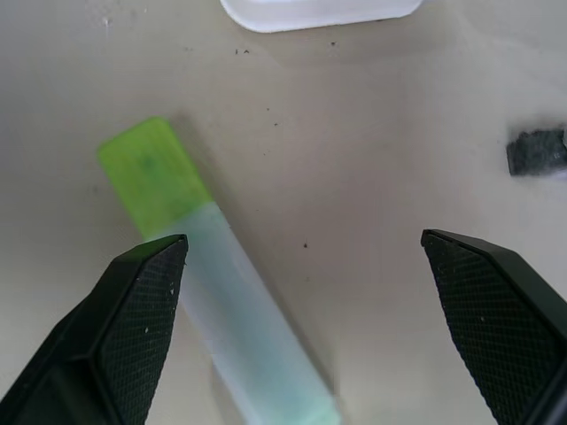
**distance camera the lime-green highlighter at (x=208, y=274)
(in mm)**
109

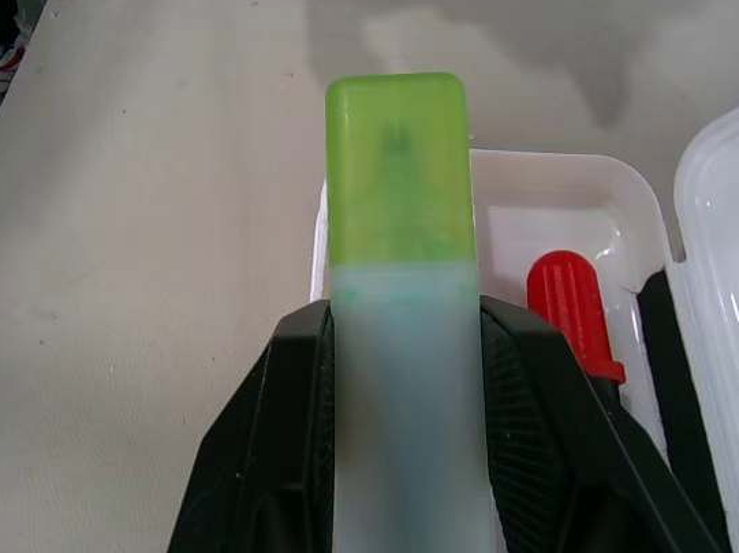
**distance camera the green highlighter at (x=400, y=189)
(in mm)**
92

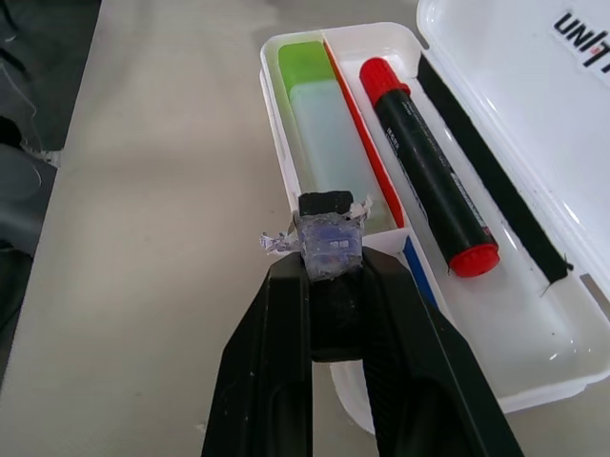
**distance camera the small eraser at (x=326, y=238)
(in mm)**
86

